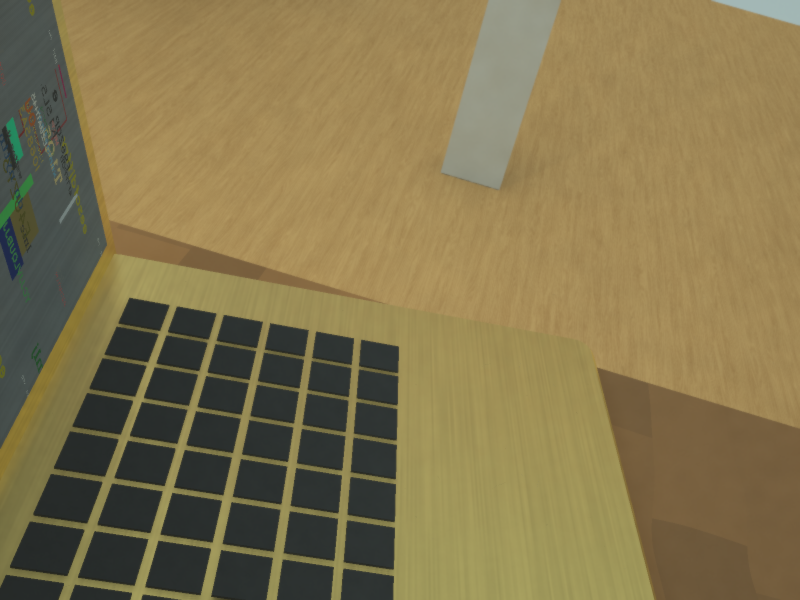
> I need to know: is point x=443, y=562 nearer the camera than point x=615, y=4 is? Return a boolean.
True
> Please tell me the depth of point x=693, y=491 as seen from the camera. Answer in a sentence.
Measured from the camera, point x=693, y=491 is 357 millimetres away.
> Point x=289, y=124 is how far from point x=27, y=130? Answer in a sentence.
The real-world distance between point x=27, y=130 and point x=289, y=124 is approximately 1832 millimetres.
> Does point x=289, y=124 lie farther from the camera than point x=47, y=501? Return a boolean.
True
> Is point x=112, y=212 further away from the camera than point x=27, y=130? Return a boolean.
True
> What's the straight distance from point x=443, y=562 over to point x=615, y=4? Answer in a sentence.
Measured in 3D, the distance from point x=443, y=562 to point x=615, y=4 is 3631 millimetres.
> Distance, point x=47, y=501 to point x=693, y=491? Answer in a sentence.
The segment joining point x=47, y=501 and point x=693, y=491 has a length of 242 millimetres.
